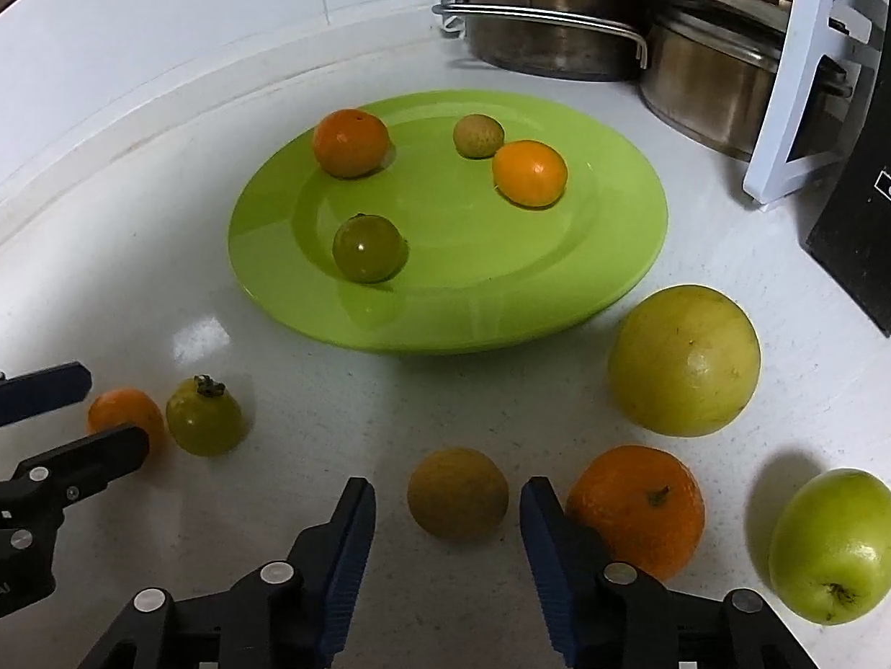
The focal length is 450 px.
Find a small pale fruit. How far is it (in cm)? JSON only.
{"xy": [459, 496], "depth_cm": 11.8}
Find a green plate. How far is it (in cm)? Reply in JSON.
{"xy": [495, 275], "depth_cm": 18.3}
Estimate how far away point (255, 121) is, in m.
0.321
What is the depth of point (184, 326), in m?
0.190
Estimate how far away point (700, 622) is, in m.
0.062
